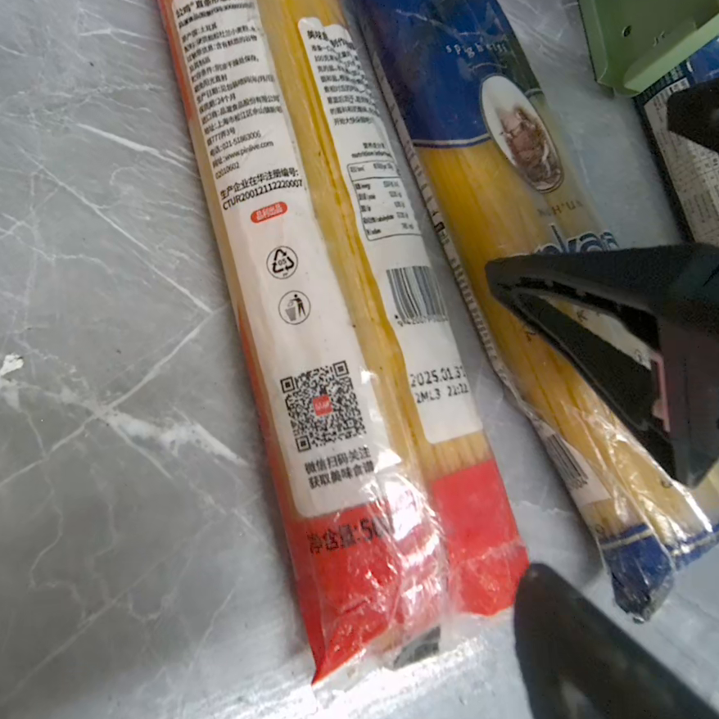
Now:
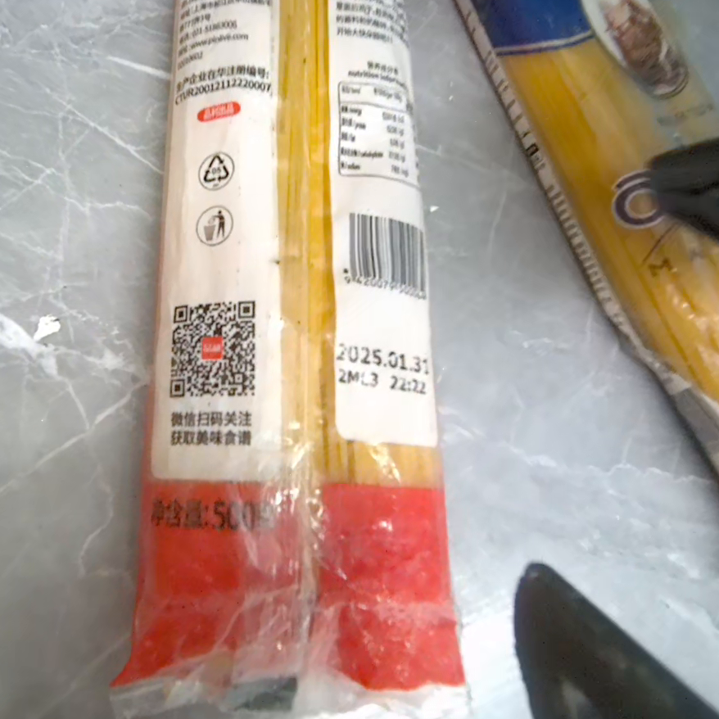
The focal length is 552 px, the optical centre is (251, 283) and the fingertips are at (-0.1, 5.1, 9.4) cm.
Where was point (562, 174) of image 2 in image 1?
[462, 250]
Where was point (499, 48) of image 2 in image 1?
[415, 140]
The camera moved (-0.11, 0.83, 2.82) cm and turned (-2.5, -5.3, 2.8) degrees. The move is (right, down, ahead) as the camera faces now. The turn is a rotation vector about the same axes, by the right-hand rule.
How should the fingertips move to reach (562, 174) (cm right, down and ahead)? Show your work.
Same point in image 1: (462, 250)
Lens distortion: small
Corrected for the turn = (462, 250) rotated by (2.5, 5.3, -2.8) degrees = (521, 212)
Parallax in x = 521 - 562 = -41 px
Pixels from centre = 521 - 251 = 270 px
Depth = (focal length × move right - pixels from centre × move ahead) / parallax = (552 × (-0.11) - 270 × 2.82) / (-41) = (-60.72 - 761.4) / (-41) = -822.12 / (-41) = 20.1 cm
Right of the camera ≈ 11.5 cm
Down from the camera ≈ -3.7 cm
Offset = (right, down, depth) - fingertips = (11.5, -3.7, 20.1) - (-0.1, 5.1, 9.4) = (11.6, -8.8, 10.7) cm
If I closed now, would that point be between the fingertips? no
